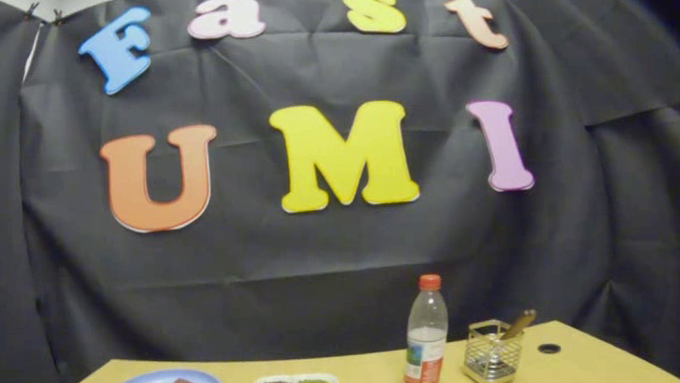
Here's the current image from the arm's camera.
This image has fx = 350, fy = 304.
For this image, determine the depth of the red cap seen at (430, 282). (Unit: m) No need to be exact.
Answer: ~0.50 meters
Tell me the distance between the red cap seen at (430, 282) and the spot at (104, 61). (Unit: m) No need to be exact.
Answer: ~1.10 meters
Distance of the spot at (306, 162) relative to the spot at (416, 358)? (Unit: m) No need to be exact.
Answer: ~0.60 meters
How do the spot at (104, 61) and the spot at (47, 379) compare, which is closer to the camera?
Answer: the spot at (47, 379)
